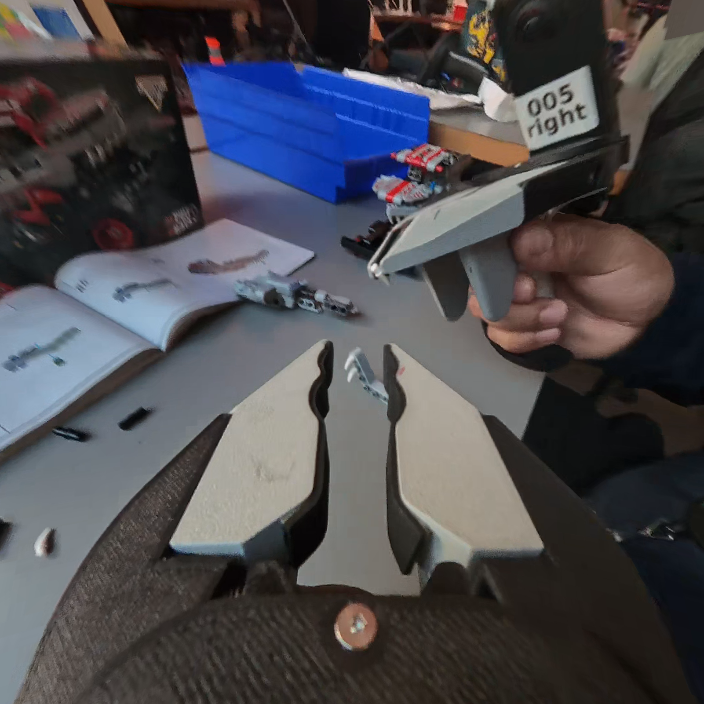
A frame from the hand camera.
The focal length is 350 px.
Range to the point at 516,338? The range from the camera to the point at 516,338 is 213 millimeters.
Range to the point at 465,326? The range from the camera to the point at 465,326 is 315 millimeters.
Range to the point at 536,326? The range from the camera to the point at 536,326 is 203 millimeters.
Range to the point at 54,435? The range from the camera to the point at 54,435 is 207 millimeters.
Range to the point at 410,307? The range from the camera to the point at 410,307 is 330 millimeters.
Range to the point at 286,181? The range from the camera to the point at 286,181 is 522 millimeters.
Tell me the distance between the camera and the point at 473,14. The distance from the camera to the point at 473,14 is 743 millimeters.
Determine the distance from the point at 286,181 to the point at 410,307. The point at 410,307 lies at a distance from the point at 286,181 of about 311 millimeters.
